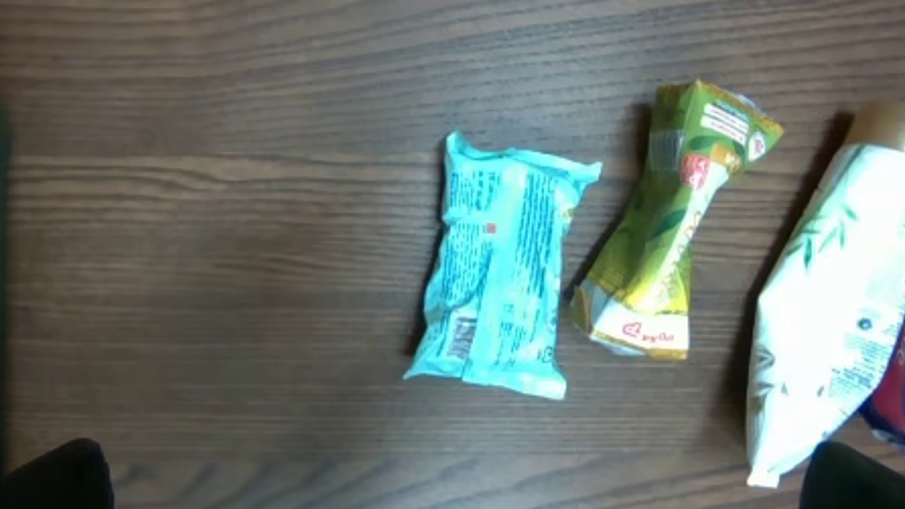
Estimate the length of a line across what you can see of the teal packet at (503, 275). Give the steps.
Physical span ≈ 12.1 cm
Edges: (485, 383), (526, 150)
Apparent span = √((526 − 485)² + (383 − 150)²) = 237 px
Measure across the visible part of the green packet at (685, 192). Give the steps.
Physical span ≈ 12.9 cm
Edges: (617, 349), (729, 92)
Apparent span = √((729 − 617)² + (349 − 92)²) = 280 px
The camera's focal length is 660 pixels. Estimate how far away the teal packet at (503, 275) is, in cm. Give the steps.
Depth = focal length × physical span ÷ apparent span = 660 × 12.1 ÷ 237 = 33.7 cm
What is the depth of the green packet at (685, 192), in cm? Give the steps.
Depth = focal length × physical span ÷ apparent span = 660 × 12.9 ÷ 280 = 30.4 cm
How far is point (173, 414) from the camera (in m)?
0.350
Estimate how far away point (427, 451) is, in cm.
35.9
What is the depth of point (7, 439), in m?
0.344
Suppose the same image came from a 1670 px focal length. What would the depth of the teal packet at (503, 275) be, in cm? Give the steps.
Depth = focal length × physical span ÷ apparent span = 1670 × 12.1 ÷ 237 = 85.3 cm
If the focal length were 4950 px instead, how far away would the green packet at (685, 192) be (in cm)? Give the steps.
Depth = focal length × physical span ÷ apparent span = 4950 × 12.9 ÷ 280 = 228.1 cm
